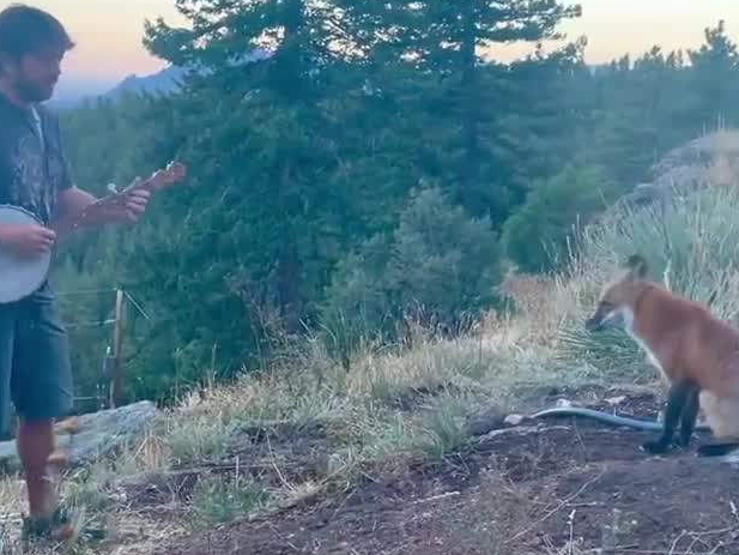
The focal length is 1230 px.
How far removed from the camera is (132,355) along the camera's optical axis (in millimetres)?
25236

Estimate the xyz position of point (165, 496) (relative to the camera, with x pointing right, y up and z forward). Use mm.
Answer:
(-998, -1073, 6085)

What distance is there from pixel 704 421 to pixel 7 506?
3477 mm

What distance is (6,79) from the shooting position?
5.28m

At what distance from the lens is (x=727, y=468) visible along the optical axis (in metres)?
4.95

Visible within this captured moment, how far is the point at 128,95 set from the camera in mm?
30529

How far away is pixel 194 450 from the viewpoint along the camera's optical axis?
6.62 meters

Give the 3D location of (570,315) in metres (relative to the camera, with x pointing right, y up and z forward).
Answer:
(1.26, -0.24, 7.77)

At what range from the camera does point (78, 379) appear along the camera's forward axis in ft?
91.4

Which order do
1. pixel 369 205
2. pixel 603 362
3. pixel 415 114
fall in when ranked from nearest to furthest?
pixel 603 362, pixel 369 205, pixel 415 114

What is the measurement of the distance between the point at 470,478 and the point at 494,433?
0.60 meters

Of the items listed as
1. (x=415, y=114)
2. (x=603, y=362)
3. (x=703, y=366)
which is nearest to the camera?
(x=703, y=366)

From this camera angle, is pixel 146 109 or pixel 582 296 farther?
pixel 146 109

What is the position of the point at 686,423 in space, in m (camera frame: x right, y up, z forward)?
(1.38, -0.63, 5.41)

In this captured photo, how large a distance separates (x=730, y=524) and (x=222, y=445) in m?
3.01

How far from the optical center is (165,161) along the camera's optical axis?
28.3m

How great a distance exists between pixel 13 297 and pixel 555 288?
500cm

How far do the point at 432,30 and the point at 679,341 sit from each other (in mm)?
28101

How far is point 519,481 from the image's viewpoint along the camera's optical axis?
17.3 ft

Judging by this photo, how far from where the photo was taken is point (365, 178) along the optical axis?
89.7 ft

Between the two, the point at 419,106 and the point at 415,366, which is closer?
the point at 415,366

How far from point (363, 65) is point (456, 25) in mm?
5312

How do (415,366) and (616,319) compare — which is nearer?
(616,319)
